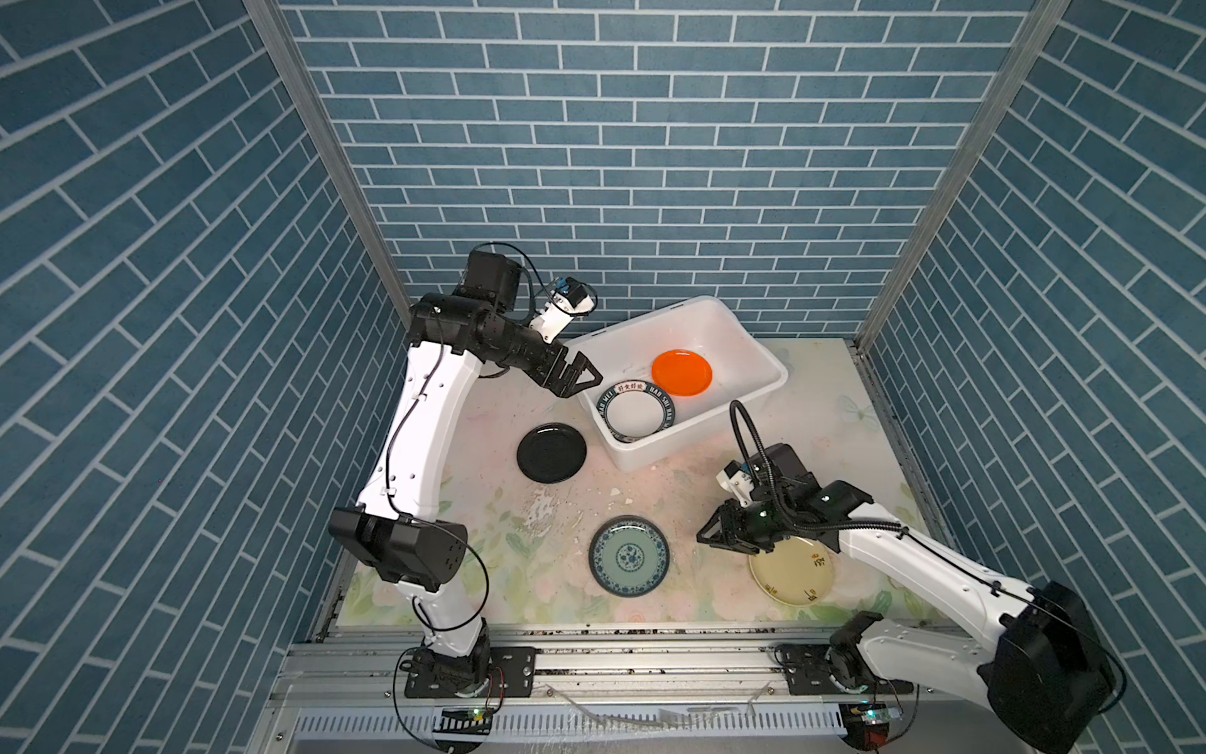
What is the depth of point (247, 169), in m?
0.688
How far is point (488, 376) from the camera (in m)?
0.619
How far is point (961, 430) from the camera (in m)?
0.913
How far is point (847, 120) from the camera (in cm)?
85.4
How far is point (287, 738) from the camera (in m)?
0.695
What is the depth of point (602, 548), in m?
0.879
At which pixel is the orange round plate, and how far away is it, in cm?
(679, 372), 115.3 cm
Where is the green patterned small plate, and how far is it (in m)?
(629, 556), 0.870 m
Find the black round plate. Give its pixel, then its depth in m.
(548, 452), 0.994 m
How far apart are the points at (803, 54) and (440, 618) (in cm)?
100.7
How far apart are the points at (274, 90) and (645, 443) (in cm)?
85.5
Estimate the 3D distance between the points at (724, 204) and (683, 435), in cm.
49.5
